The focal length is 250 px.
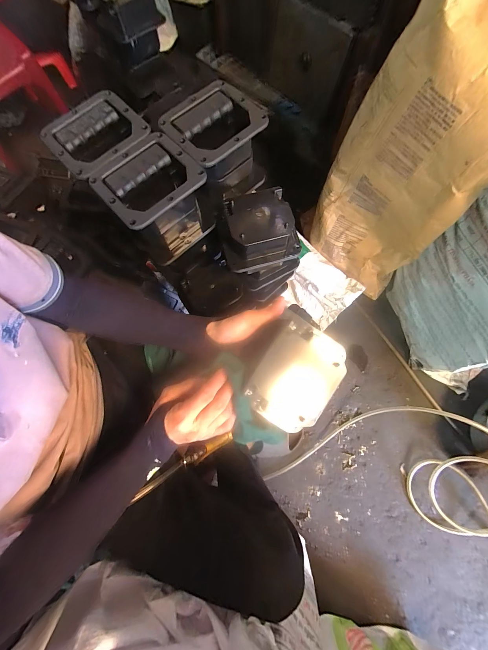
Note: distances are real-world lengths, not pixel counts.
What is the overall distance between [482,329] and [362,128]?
1.835 feet

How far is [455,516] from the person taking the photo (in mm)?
758

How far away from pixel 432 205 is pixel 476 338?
35.4 cm

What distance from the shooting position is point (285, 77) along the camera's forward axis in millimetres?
1107

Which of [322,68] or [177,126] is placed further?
[322,68]

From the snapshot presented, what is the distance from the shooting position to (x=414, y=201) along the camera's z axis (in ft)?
1.855

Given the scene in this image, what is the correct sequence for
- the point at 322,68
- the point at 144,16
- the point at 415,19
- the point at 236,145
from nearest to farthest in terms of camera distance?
the point at 236,145 < the point at 415,19 < the point at 144,16 < the point at 322,68

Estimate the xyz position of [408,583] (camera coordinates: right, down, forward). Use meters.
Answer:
(0.468, 0.734, 0.704)

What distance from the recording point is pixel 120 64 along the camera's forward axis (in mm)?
790

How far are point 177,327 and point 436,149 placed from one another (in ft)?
1.898

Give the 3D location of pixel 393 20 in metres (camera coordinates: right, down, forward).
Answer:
(0.427, -0.869, 0.707)

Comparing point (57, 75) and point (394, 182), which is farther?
point (57, 75)

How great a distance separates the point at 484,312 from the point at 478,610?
2.747ft

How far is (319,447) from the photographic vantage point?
0.767 m

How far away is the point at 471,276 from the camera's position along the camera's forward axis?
1.954 feet

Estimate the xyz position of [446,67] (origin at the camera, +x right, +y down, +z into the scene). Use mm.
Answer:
(328, -418, 402)

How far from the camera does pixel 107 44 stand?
2.449 ft

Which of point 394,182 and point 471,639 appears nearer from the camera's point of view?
point 394,182

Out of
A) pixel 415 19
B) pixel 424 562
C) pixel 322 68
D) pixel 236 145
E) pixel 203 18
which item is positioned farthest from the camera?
pixel 203 18

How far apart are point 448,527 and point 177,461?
827 millimetres

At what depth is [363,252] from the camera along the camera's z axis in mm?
796

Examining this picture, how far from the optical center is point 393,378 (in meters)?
0.838

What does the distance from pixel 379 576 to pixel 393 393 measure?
1.717 ft
